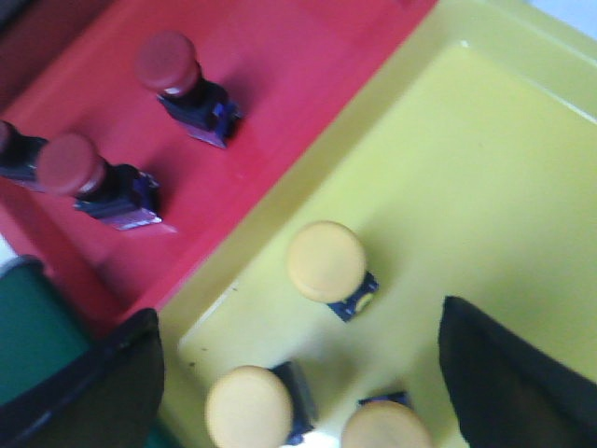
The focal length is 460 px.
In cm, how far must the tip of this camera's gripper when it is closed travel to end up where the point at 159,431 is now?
14.8

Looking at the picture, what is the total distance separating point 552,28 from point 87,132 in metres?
0.327

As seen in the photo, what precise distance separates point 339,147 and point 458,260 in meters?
0.102

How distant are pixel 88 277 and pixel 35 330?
7.0 cm

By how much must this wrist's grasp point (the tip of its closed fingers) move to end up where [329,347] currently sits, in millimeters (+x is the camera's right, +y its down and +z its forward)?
(17, 48, 158)

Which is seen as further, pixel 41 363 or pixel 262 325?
pixel 262 325

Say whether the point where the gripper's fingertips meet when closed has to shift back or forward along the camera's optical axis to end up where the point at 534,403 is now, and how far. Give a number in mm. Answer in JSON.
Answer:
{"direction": "back", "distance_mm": 43}

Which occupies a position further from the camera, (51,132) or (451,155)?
(51,132)

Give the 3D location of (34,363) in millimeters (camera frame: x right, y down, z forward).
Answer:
(-132, 76, 235)

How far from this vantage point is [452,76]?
31.1 cm

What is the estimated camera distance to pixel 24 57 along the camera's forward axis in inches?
14.36

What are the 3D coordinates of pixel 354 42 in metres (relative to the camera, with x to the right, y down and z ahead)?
(0.043, -0.124, 0.334)

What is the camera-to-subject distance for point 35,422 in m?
0.068

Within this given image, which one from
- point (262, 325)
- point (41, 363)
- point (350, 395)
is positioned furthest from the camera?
point (262, 325)

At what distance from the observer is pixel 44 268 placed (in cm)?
27.5

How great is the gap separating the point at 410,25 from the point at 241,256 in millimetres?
180

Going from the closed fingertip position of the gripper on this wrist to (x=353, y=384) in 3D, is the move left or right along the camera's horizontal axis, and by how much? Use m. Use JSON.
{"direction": "right", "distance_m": 0.030}

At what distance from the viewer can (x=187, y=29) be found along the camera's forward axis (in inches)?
14.58

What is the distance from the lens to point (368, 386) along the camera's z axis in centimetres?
26.3

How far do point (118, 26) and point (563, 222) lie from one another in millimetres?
361

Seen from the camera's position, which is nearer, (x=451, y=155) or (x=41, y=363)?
(x=41, y=363)

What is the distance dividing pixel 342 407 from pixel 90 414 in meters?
0.209

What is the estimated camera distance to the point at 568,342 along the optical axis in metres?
0.250

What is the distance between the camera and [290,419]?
0.200 meters

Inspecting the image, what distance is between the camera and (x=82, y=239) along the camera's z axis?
0.329 m

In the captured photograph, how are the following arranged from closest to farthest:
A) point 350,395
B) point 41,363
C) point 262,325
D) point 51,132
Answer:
point 41,363 < point 350,395 < point 262,325 < point 51,132

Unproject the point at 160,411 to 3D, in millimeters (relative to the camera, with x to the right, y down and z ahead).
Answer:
(-70, 103, 242)
